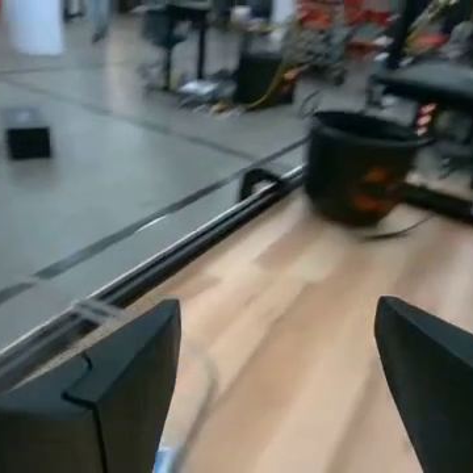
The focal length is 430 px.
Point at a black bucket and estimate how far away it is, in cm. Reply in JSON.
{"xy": [363, 149], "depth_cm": 55.8}
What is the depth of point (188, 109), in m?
4.176
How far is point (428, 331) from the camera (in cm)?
8.2
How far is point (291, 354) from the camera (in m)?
0.392
